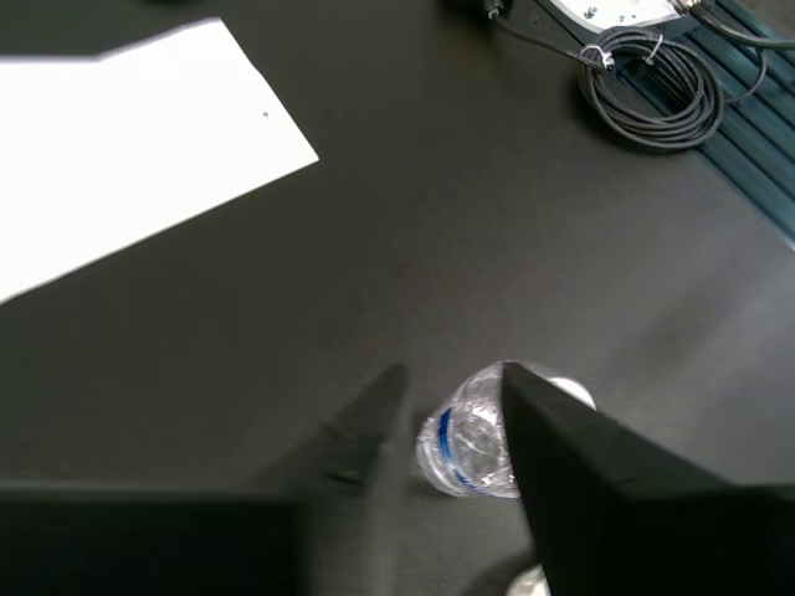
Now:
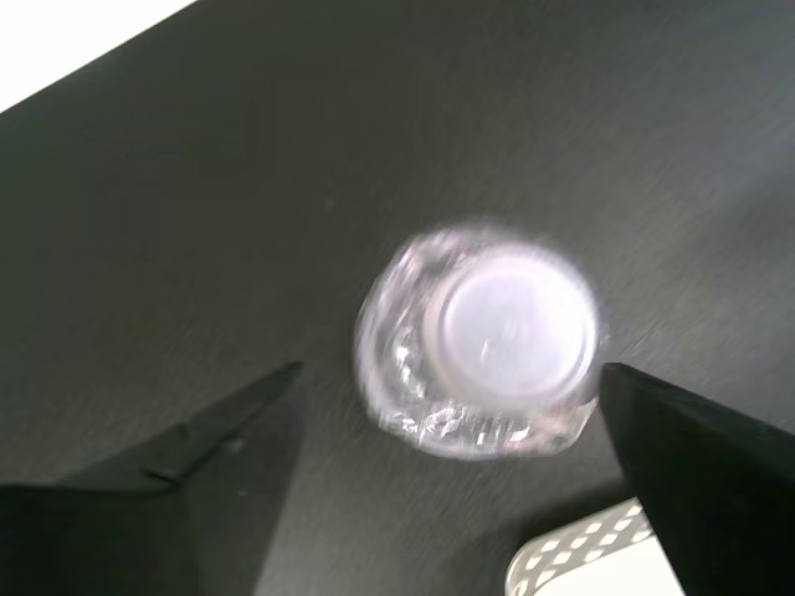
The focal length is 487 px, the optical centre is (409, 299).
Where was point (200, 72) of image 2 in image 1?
[279, 221]
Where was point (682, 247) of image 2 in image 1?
[608, 355]
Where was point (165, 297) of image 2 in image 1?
[246, 377]
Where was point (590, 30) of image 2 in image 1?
[540, 212]
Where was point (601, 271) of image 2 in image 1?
[556, 369]
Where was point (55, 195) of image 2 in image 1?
[166, 299]
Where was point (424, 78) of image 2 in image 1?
[433, 236]
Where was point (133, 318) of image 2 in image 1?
[220, 392]
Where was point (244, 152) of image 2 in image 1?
[308, 277]
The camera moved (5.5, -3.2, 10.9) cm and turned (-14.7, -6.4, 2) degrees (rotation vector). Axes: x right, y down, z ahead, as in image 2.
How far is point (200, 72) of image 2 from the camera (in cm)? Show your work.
In image 1: (279, 221)
Lens distortion: small
With the camera's turn undone = (279, 221) rotated by (14.7, 6.4, -2) degrees = (323, 92)
Shift in x = 323 - 200 = 123 px
Pixels from centre = 323 - 409 = -86 px
Depth = (focal length * move right - pixels from centre * move ahead) / shift = (487 * 5.5 - (-86) * 10.9) / 123 = (2678.5 - (-937.4)) / 123 = 3615.9 / 123 = 29.4 cm
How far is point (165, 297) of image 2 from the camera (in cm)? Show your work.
In image 1: (246, 377)
Lens distortion: small
With the camera's turn undone = (246, 377) rotated by (14.7, 6.4, -2) degrees = (306, 255)
Shift in x = 306 - 165 = 141 px
Pixels from centre = 306 - 409 = -103 px
Depth = (focal length * move right - pixels from centre * move ahead) / shift = (487 * 5.5 - (-103) * 10.9) / 141 = (2678.5 - (-1122.7)) / 141 = 3801.2 / 141 = 27.0 cm
